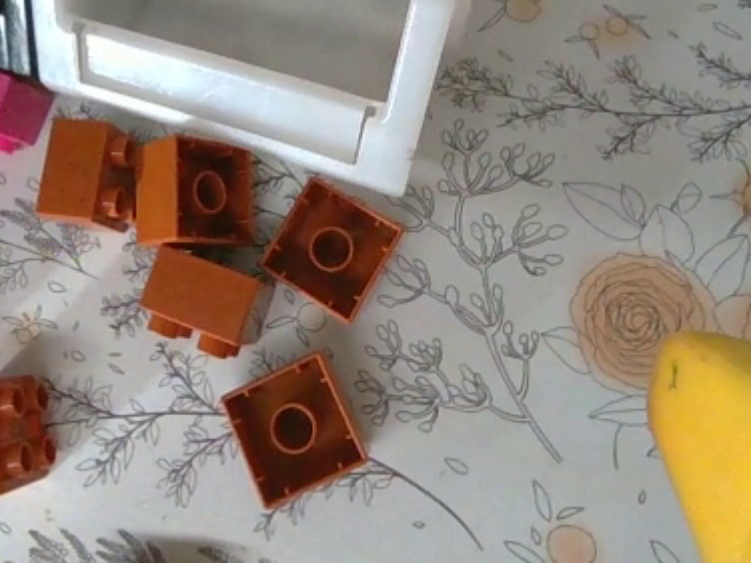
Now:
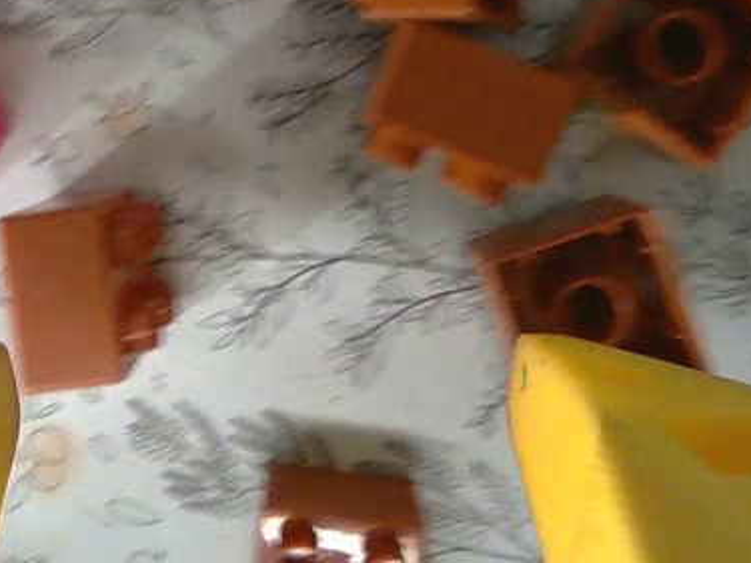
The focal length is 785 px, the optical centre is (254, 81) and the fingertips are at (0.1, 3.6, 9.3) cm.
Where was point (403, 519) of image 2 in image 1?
out of view
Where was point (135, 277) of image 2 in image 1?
[17, 429]
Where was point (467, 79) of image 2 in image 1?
[191, 279]
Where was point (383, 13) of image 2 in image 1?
[148, 243]
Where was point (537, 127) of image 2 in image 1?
[237, 304]
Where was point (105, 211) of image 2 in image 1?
out of view
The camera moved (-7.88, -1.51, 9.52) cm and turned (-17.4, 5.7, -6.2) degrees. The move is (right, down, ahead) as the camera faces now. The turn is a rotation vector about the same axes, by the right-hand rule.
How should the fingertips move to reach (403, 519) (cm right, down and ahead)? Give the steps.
Same point in image 1: out of view, so can't triangulate
Estimated depth ~ 14.9 cm
Right of the camera = (x - centre x) * depth / focal length = (403 - 254) * 14.9 / 785 = 2.8 cm
Down from the camera = (y - centre y) * depth / focal length = (519 - 81) * 14.9 / 785 = 8.3 cm
Offset = (right, down, depth) - fingertips = (2.8, 8.3, 14.9) - (0.1, 3.6, 9.3) = (2.7, 4.7, 5.6) cm
Between the fingers? no
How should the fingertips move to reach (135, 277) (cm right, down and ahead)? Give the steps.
Same point in image 1: (17, 429)
Lens distortion: small
With the camera's turn undone = (17, 429) rotated by (17.4, -5.7, 6.2) degrees = (-72, 148)
Shift in x = -72 - 135 = -207 px
Pixels from centre = -72 - 254 = -326 px
Depth = (focal length * move right - pixels from centre * move ahead) / shift = (785 * (-7.88) - (-326) * 9.52) / (-207) = (-6185.8 - (-3103.52)) / (-207) = -3082.28 / (-207) = 14.9 cm
Right of the camera = (x - centre x) * depth / focal length = (135 - 254) * 14.9 / 785 = -2.3 cm
Down from the camera = (y - centre y) * depth / focal length = (277 - 81) * 14.9 / 785 = 3.7 cm
Offset = (right, down, depth) - fingertips = (-2.3, 3.7, 14.9) - (0.1, 3.6, 9.3) = (-2.4, 0.1, 5.6) cm
Between the fingers? no
